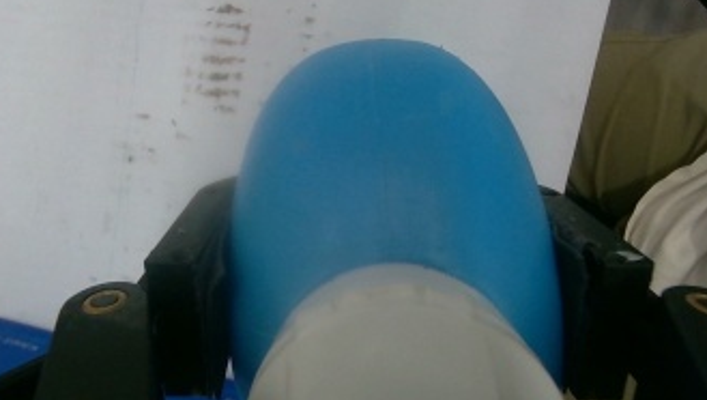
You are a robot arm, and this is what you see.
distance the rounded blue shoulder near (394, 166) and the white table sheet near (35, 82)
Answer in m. approx 0.342 m
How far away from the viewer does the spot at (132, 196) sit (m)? Around 0.324 m.
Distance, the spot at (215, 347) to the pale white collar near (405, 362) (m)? Looks like 0.038 m.
